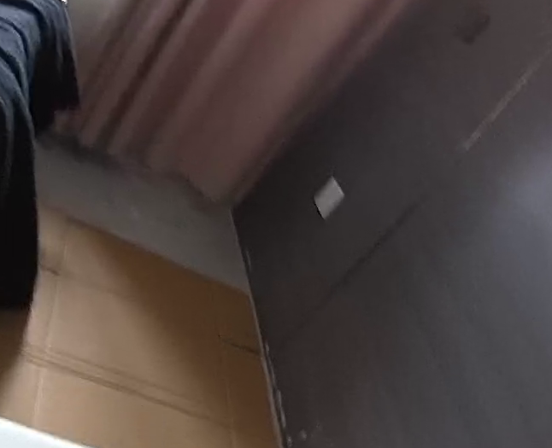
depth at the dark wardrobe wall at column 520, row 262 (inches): 33.7
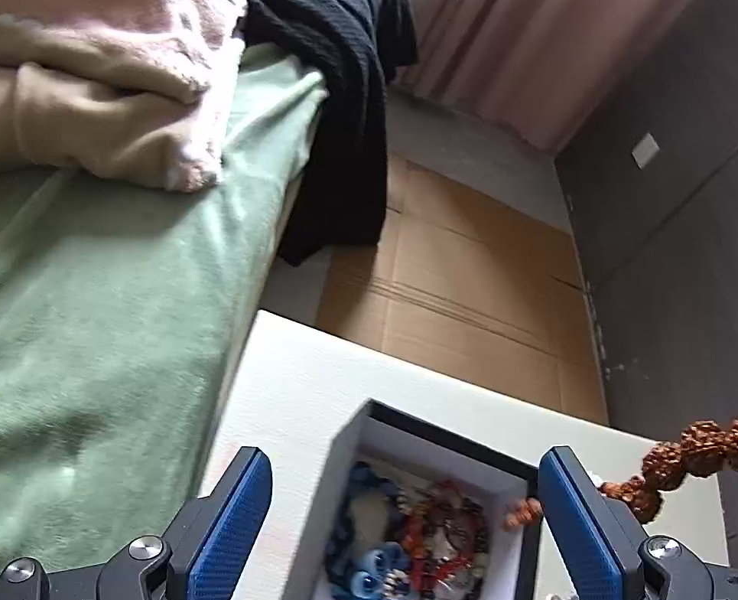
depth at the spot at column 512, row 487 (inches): 9.2
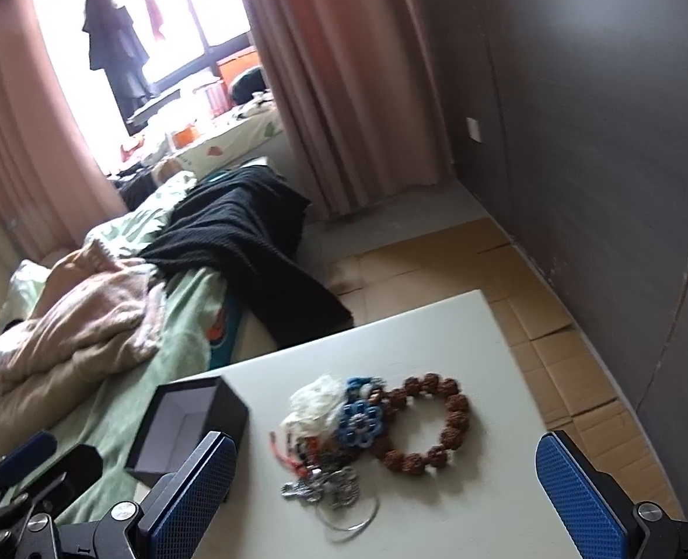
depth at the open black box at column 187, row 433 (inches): 14.6
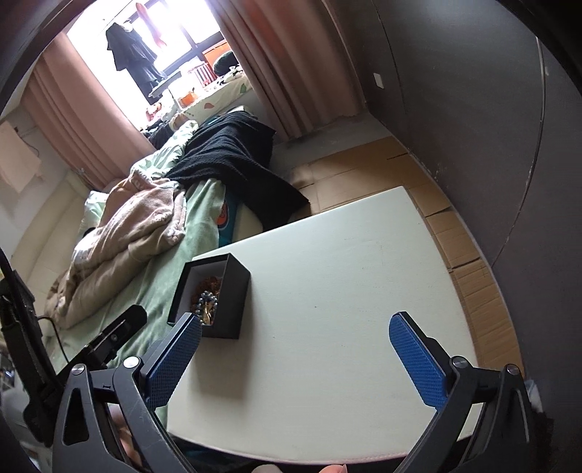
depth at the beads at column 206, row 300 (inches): 12.9
